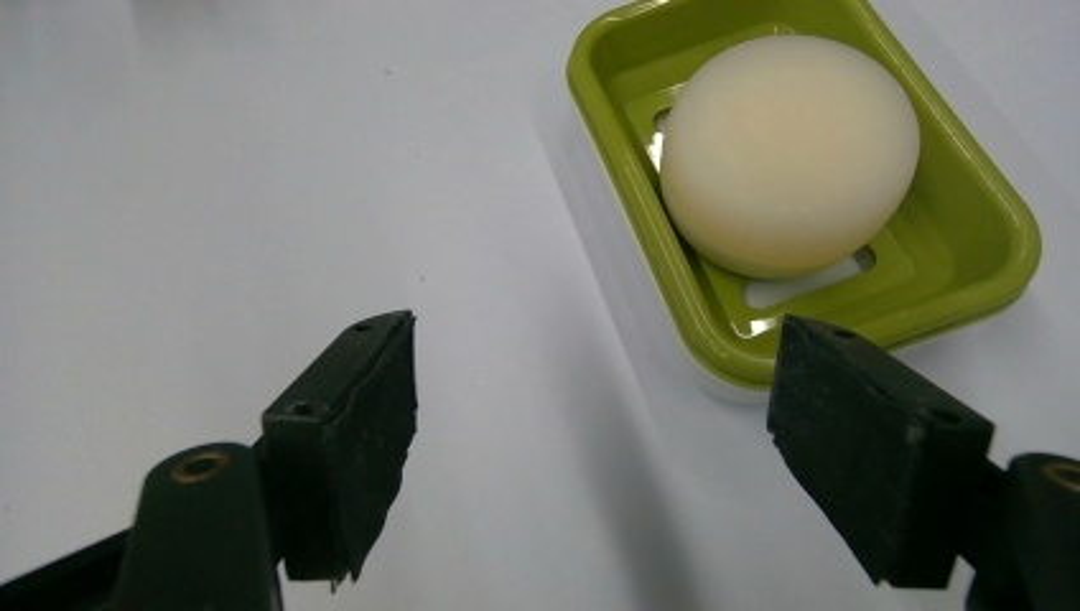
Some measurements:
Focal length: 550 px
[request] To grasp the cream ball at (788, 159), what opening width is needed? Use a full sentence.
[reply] The cream ball at (788, 159) is approximately 6.4 cm in width.
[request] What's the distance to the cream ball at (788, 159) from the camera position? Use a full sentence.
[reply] The distance between the lens and the cream ball at (788, 159) is 13.9 cm.
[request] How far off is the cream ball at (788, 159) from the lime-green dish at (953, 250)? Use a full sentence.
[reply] The direct distance between the lime-green dish at (953, 250) and the cream ball at (788, 159) works out to 6.2 cm.
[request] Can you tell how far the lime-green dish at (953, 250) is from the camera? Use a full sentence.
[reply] The lime-green dish at (953, 250) appears at a camera distance of 15.6 cm.
